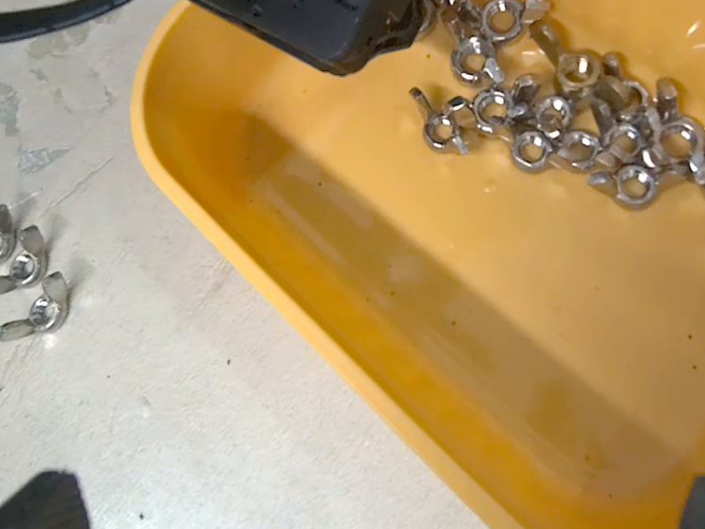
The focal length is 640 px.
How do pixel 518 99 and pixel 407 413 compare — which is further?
pixel 518 99

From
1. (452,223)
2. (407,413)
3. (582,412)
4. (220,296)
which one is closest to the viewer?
(407,413)

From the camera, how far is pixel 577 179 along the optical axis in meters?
0.254

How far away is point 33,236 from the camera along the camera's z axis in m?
0.305

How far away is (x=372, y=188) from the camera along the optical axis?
0.274 m

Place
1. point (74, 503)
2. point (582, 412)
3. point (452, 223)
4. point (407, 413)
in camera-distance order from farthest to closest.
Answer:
point (452, 223), point (582, 412), point (407, 413), point (74, 503)

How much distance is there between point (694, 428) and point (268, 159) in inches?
7.56

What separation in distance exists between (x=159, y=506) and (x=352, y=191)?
0.450 feet

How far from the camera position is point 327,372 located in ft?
0.870

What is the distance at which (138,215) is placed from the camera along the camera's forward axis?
0.998 feet

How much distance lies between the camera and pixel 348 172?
0.912ft

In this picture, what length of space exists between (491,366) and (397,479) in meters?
0.051

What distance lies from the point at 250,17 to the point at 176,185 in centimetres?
6.9

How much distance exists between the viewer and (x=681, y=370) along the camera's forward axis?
229 millimetres

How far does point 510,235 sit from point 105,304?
0.590 feet

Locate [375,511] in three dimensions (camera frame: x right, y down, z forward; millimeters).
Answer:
(9, 80, 249)

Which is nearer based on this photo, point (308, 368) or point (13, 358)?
point (308, 368)

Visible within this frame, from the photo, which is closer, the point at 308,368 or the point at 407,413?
the point at 407,413

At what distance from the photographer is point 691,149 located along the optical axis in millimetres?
239

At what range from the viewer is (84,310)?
30.1 cm

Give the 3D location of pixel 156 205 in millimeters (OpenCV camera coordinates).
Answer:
(-91, -27, 304)

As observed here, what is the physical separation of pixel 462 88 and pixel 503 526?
6.59 inches

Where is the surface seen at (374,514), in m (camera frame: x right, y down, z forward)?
(0.009, 0.081, 0.249)
